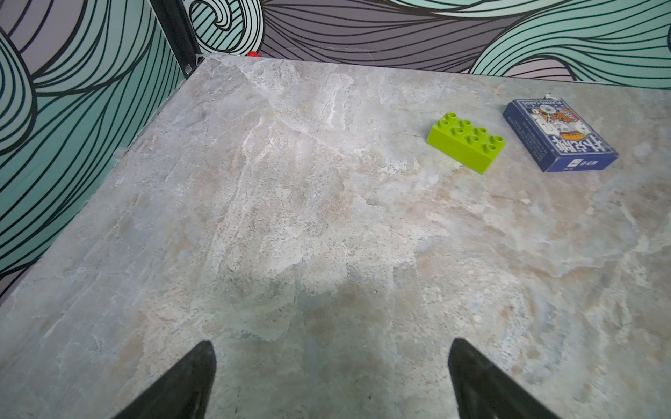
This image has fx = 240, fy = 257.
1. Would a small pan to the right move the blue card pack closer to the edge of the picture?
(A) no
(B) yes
(A)
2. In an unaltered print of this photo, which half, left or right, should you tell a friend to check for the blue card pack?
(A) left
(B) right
(B)
